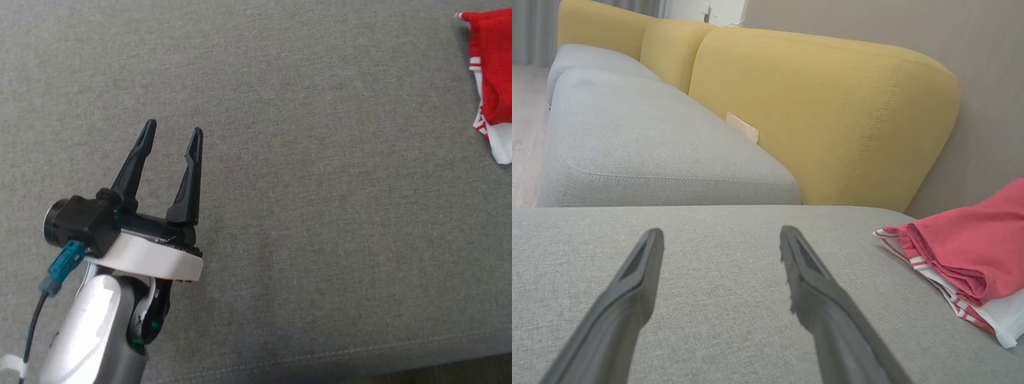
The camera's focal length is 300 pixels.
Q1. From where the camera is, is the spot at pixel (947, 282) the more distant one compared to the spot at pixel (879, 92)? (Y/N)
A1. N

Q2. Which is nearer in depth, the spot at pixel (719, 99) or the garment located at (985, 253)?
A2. the garment located at (985, 253)

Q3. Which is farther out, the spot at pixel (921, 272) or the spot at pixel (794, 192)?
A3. the spot at pixel (794, 192)

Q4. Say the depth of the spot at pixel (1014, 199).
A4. 40.9 cm

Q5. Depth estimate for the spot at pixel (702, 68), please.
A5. 141.1 cm

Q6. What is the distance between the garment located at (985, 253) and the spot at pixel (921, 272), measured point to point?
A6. 7.1 cm

